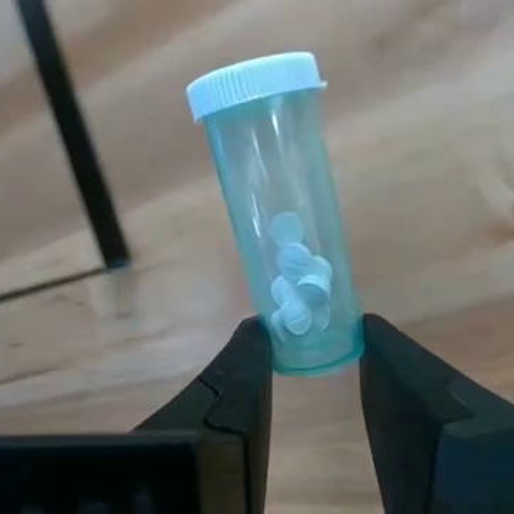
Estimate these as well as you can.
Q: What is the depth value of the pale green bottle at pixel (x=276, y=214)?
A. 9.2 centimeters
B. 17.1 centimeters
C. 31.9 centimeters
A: A
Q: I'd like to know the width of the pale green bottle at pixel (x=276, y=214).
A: 2.3 centimeters.
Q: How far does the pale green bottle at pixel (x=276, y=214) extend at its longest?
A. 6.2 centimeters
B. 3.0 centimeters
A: A
